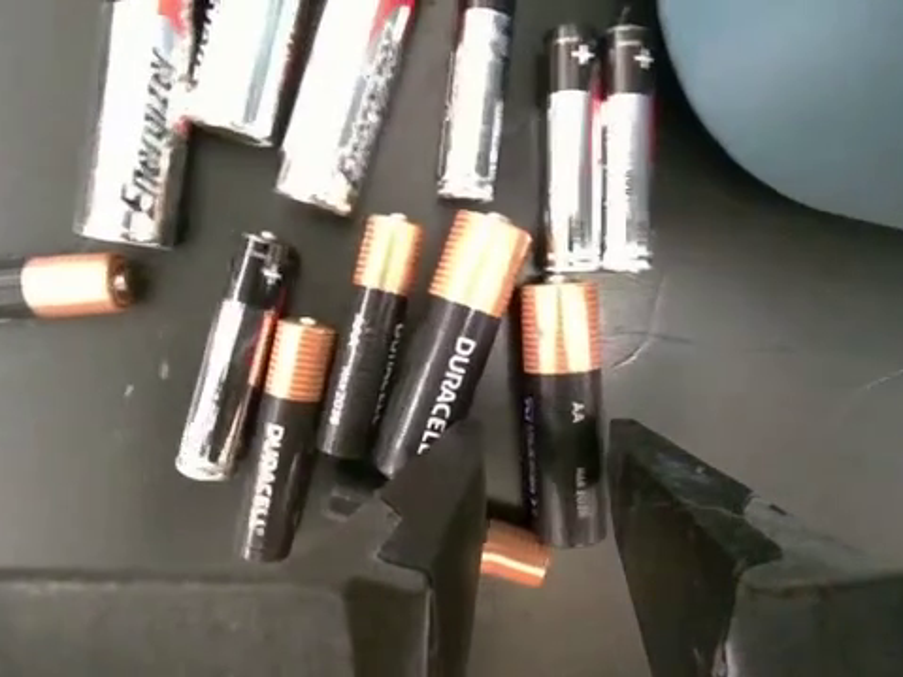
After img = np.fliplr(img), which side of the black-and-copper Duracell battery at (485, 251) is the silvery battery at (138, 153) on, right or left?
Right.

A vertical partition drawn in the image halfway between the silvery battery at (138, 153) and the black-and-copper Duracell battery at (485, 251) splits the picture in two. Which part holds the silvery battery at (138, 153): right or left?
Left.

